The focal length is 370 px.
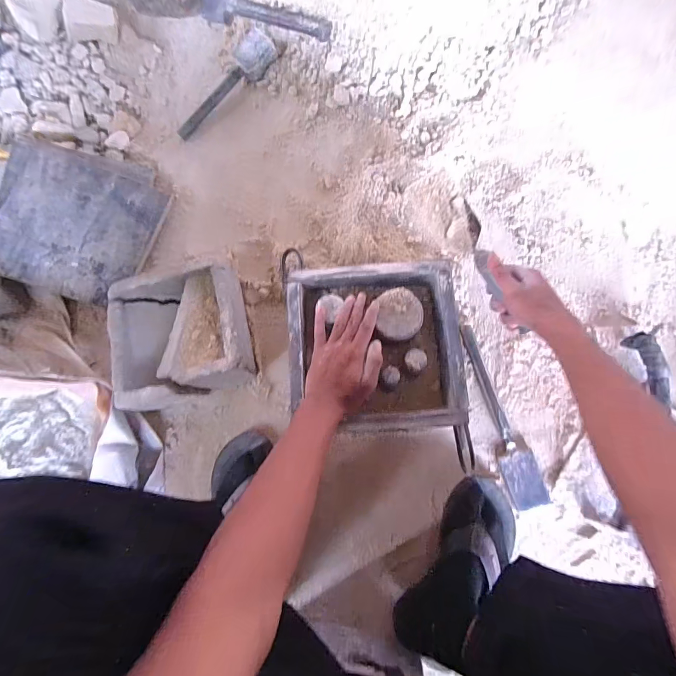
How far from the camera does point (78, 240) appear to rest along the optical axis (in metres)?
0.66

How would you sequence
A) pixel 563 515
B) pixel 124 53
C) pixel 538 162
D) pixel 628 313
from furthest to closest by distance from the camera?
pixel 124 53, pixel 538 162, pixel 628 313, pixel 563 515

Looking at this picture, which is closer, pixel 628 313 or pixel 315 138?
pixel 628 313

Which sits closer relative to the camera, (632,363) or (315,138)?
(632,363)

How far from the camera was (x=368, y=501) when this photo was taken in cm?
59.6

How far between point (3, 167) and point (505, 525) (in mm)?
1067

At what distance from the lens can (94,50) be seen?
2.477 feet

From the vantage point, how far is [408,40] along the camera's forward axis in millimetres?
704

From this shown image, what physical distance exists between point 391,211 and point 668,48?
0.64m

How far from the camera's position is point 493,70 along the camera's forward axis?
0.73 m

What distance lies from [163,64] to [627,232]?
99.2 cm

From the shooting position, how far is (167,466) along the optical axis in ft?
2.02

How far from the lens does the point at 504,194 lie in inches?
26.95

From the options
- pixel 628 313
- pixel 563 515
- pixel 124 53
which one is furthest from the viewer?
pixel 124 53

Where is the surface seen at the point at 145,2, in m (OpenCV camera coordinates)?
(-0.410, -0.715, 0.778)

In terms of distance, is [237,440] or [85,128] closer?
[237,440]

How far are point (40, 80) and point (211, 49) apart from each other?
1.125 feet

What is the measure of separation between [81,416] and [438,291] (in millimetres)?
624

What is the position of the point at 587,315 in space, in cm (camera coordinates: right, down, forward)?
(42.8, -3.9, 62.8)

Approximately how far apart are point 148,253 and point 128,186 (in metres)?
0.13

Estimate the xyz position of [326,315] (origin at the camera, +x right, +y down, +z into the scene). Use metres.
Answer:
(-0.016, -0.033, 0.526)

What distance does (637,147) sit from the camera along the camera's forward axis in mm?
687

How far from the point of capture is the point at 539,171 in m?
0.69
